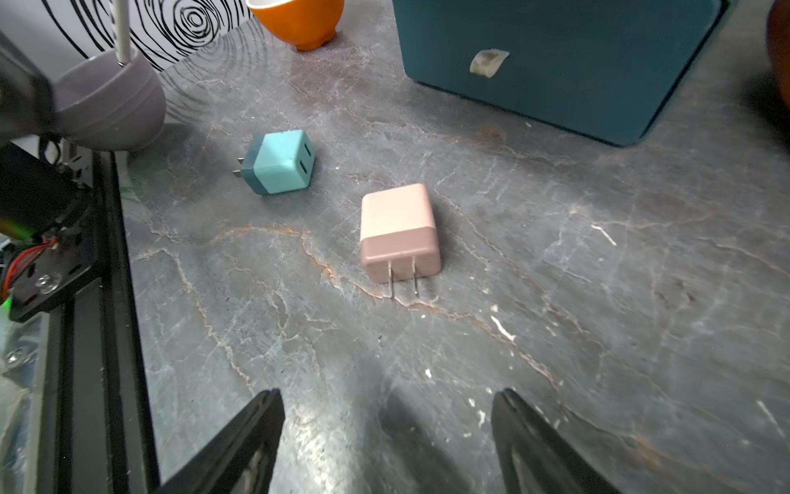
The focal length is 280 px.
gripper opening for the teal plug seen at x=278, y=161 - 5.3 cm.
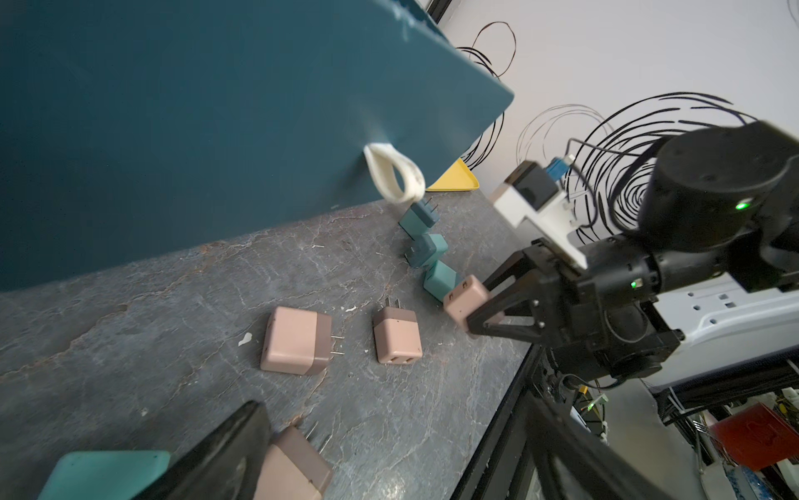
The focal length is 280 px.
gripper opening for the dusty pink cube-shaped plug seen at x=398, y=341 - 4.4 cm.
